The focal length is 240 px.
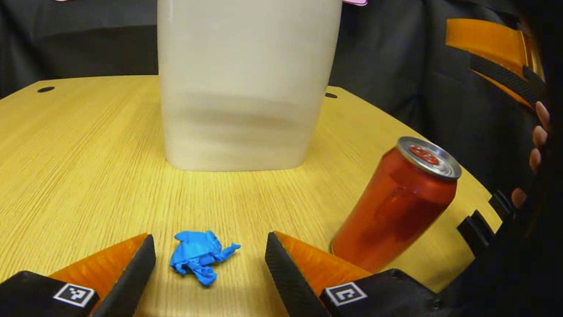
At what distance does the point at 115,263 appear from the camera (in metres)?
0.09

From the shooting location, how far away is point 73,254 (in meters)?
0.11

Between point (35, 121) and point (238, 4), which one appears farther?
point (35, 121)

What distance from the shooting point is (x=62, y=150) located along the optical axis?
0.668 ft

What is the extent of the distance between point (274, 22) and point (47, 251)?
0.996ft

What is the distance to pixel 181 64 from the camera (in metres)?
0.18

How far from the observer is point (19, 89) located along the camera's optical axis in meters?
0.39

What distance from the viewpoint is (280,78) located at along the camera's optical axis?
0.712ft

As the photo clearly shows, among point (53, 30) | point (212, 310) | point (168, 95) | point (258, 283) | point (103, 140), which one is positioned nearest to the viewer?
point (212, 310)

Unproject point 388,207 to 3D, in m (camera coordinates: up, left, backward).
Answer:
(-0.037, -0.073, -0.141)

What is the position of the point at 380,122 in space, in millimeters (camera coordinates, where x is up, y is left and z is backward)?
(96, -260, -555)

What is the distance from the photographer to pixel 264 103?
0.23 metres

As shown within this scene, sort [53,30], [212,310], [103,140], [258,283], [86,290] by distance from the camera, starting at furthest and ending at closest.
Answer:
1. [53,30]
2. [103,140]
3. [258,283]
4. [212,310]
5. [86,290]

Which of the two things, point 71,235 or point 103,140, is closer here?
point 71,235

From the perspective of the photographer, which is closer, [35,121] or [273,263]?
[273,263]

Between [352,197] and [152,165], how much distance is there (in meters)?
0.24

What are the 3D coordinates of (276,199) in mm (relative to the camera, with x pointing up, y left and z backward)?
(-49, 4, -243)

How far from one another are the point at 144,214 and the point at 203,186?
0.07 meters

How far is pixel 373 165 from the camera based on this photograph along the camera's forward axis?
35.6cm

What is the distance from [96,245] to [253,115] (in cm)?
20.4

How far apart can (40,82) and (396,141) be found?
1040 millimetres

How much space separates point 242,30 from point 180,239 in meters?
0.20

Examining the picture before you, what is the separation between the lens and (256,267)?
6.52 inches
